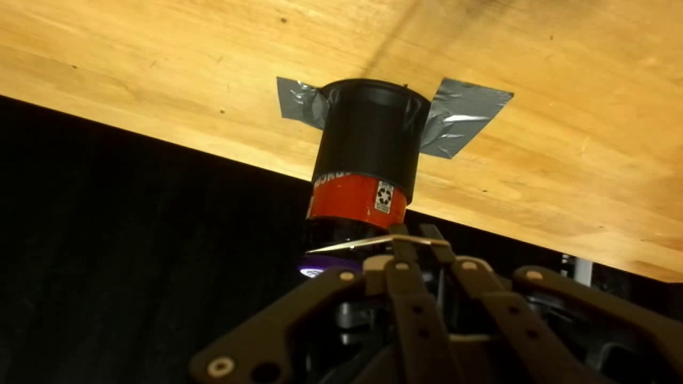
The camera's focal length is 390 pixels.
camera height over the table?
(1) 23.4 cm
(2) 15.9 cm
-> (2) 15.9 cm
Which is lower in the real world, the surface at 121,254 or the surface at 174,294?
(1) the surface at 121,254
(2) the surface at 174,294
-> (1) the surface at 121,254
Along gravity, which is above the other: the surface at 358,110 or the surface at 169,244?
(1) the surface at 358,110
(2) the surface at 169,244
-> (2) the surface at 169,244
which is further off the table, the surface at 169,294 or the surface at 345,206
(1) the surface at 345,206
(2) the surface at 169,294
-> (2) the surface at 169,294
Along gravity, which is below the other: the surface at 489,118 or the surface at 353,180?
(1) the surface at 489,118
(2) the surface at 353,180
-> (1) the surface at 489,118
